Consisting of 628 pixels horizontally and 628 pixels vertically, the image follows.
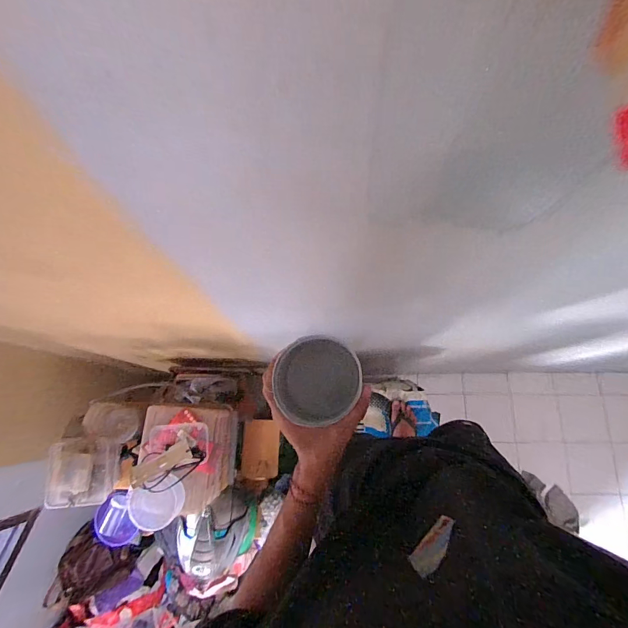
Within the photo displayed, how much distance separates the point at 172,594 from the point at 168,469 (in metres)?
1.166

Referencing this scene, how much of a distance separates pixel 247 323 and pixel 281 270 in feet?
0.862

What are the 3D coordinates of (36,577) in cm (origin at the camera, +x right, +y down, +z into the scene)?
(-126.8, 120.7, 164.4)

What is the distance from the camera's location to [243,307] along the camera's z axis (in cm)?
148.4

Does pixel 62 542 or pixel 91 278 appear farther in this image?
pixel 62 542

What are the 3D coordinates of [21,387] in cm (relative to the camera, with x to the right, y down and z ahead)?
(-109.9, 27.5, 135.0)

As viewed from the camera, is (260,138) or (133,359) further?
(133,359)

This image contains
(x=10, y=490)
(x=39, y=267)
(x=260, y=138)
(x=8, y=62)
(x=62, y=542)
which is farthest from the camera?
(x=62, y=542)

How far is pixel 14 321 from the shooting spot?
49.60 inches

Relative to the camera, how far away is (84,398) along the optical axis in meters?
1.616

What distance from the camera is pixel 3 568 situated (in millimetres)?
1448

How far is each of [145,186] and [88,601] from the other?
2.066 m

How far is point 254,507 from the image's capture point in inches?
51.36

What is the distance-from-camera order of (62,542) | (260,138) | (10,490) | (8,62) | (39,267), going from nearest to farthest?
(8,62), (260,138), (39,267), (10,490), (62,542)

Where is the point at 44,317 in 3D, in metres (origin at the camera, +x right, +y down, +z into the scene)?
(-1.042, 0.012, 1.388)

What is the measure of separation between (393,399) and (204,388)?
36.21 inches

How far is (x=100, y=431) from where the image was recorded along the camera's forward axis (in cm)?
121.6

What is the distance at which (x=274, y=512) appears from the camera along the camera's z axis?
1307 mm

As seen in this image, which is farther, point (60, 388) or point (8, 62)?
point (60, 388)

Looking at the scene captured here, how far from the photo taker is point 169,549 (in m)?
1.585

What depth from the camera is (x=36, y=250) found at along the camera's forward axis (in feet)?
3.771

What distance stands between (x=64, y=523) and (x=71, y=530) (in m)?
0.078

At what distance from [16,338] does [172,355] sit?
621 millimetres
